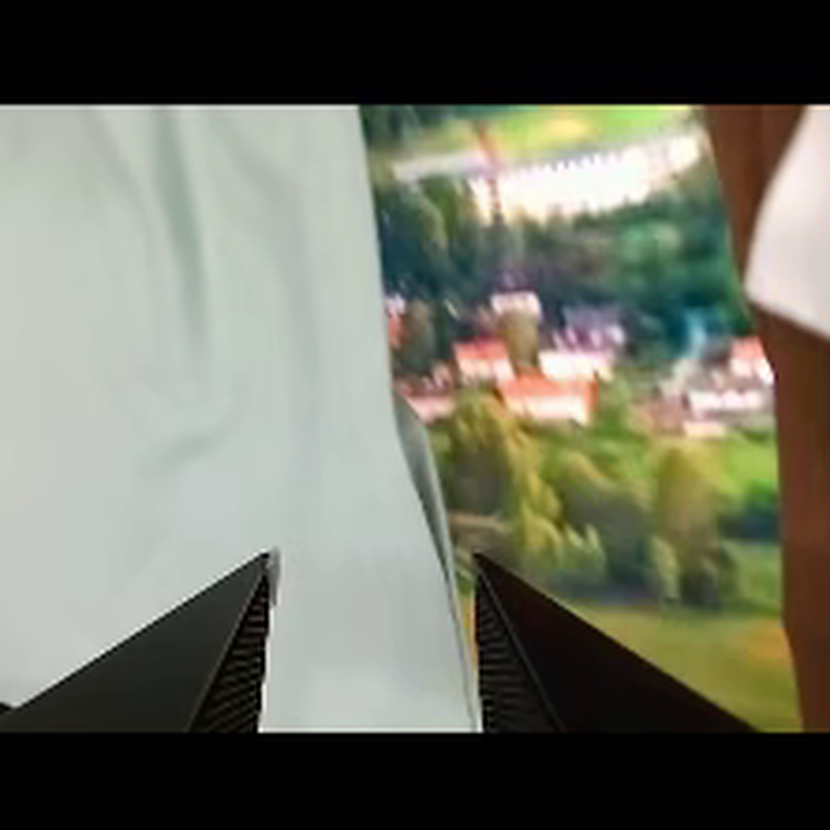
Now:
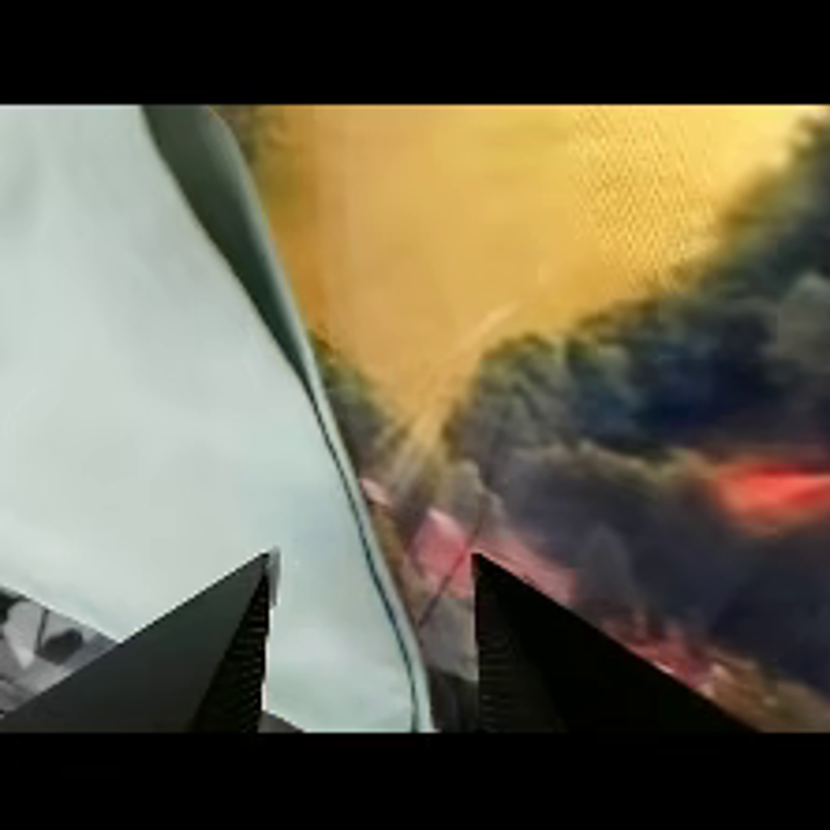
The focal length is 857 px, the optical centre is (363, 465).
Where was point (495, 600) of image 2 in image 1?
on the gripper
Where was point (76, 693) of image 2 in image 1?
on the gripper
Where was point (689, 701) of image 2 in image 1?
on the gripper
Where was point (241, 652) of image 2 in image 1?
on the gripper
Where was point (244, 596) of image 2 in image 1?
on the gripper
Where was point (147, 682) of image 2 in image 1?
on the gripper
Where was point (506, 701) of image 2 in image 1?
on the gripper
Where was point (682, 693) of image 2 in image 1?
on the gripper
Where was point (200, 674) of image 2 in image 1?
on the gripper
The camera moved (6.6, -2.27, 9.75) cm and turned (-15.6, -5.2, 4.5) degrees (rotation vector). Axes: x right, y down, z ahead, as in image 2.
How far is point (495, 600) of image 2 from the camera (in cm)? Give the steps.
In image 1: it moves with the camera, so can't triangulate
Depth ≈ 17.7 cm
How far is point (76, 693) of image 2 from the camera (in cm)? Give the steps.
In image 1: it moves with the camera, so can't triangulate
Depth ≈ 13.2 cm
